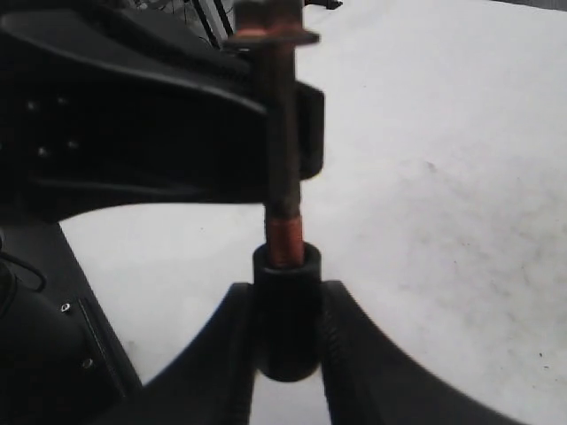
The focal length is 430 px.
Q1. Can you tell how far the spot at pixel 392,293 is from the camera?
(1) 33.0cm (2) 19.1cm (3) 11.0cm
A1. 1

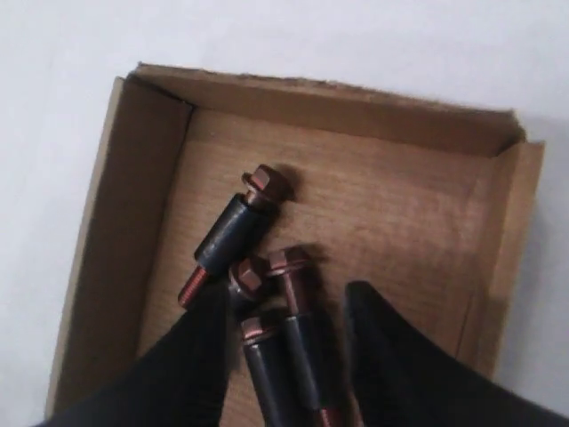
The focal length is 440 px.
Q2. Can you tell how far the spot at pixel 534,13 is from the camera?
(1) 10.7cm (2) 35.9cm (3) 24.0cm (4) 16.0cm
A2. 4

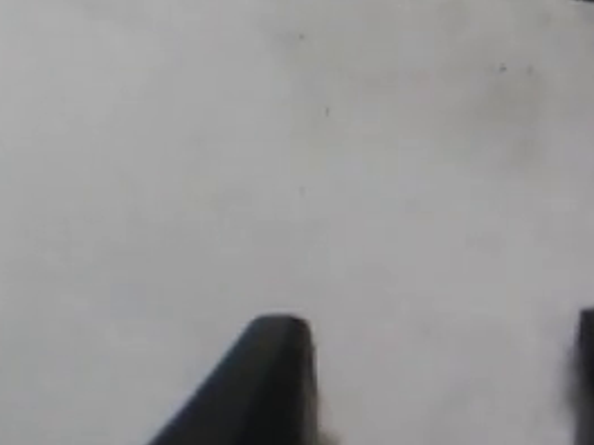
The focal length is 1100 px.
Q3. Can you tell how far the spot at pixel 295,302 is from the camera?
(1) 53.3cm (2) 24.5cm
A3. 2

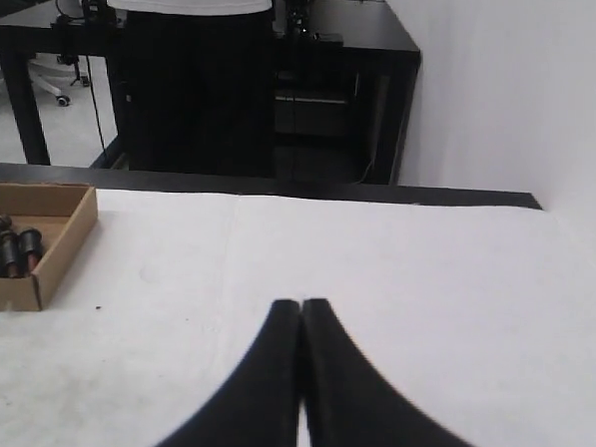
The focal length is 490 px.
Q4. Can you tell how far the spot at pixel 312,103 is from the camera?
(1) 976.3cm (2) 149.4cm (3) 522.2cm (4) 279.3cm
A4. 4

